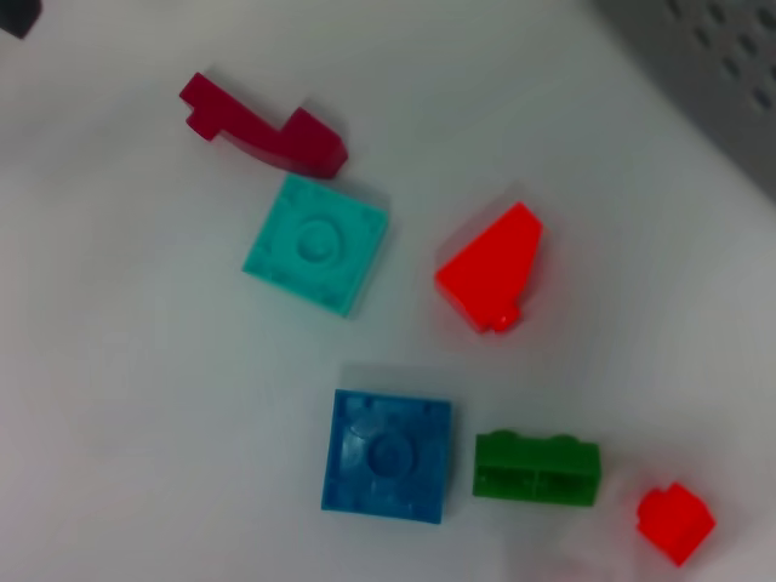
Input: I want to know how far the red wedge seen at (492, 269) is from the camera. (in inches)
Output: About 7.8 inches.
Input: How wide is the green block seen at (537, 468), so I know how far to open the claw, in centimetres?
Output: It's about 1.6 centimetres across.
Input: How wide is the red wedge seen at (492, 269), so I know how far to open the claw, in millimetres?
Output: Roughly 20 millimetres.
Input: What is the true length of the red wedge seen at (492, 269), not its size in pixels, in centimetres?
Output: I'd guess 3.1 centimetres.
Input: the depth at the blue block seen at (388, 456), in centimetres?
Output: Close to 19.4 centimetres.
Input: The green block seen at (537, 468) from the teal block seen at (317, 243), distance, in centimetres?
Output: Approximately 8.5 centimetres.
